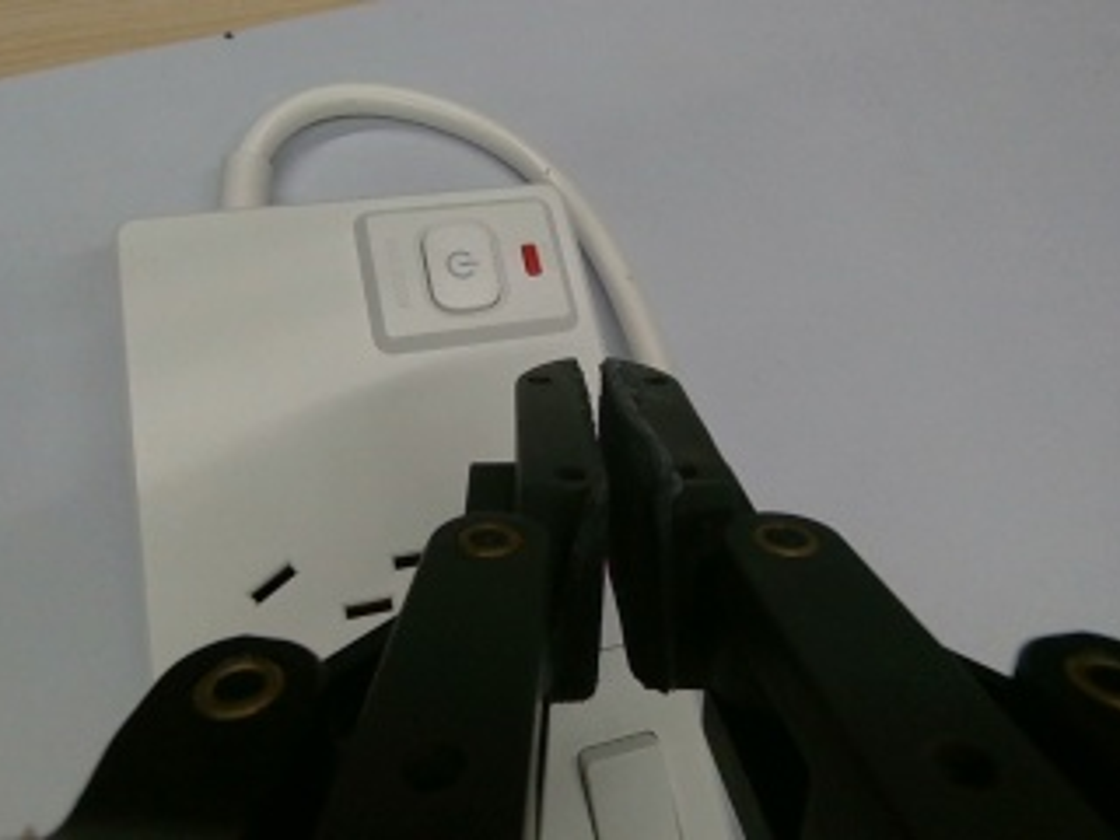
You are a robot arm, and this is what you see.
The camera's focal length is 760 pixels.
Prompt: How far into the scene is the power button, counting from the camera? [cm] A rough figure will do.
Response: 14

Prompt: Quick check: the power button wider than 3 centimetres? Write 1 for yes and 0 for no.
Response: 0

Prompt: Along the viewing direction, how far away is the power strip at [341, 323]? [cm] A rough figure will do.
Response: 14

